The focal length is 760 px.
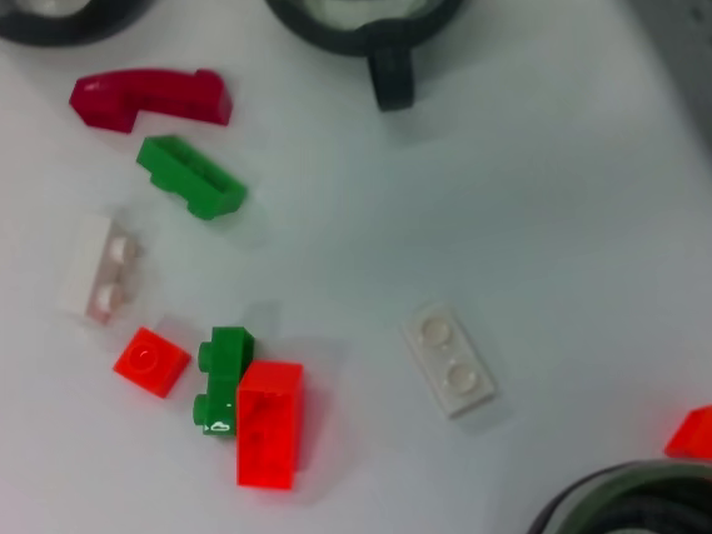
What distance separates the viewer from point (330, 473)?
0.732 feet

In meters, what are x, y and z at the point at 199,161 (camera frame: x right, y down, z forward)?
(-0.050, -0.034, 0.246)

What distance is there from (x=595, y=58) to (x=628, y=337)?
0.318 feet

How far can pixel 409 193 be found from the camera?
0.248m

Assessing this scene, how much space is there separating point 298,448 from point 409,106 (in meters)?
0.118

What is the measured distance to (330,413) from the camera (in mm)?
228

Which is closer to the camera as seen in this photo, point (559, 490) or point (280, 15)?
point (559, 490)

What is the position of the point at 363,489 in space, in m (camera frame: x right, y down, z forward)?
(0.002, 0.065, 0.221)

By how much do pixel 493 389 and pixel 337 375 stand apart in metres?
0.047

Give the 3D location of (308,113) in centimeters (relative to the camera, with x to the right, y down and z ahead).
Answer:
(-1.6, -5.2, 25.9)

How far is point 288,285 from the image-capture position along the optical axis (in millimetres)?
241

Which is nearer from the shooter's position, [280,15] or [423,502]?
[423,502]

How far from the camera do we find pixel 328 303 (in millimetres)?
239

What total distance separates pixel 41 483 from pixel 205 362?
0.198ft

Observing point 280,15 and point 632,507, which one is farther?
point 280,15

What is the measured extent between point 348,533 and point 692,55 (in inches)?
6.88

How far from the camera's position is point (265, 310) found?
0.784 ft

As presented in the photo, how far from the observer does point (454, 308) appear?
237mm

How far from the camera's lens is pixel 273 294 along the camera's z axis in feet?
0.788

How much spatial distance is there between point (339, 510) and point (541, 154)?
0.426 ft

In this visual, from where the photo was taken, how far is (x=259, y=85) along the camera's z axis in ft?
0.862
